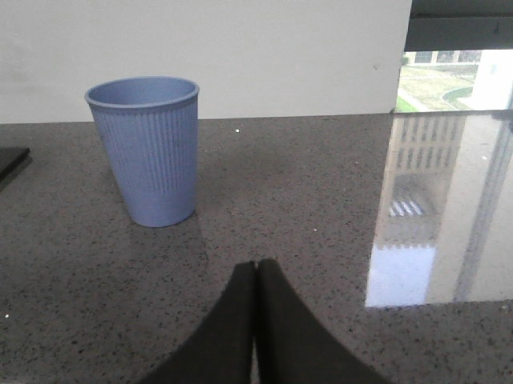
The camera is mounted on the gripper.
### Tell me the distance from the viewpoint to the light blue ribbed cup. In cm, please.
26 centimetres

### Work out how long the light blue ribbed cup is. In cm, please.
12 centimetres

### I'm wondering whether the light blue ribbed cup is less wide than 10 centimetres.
Yes

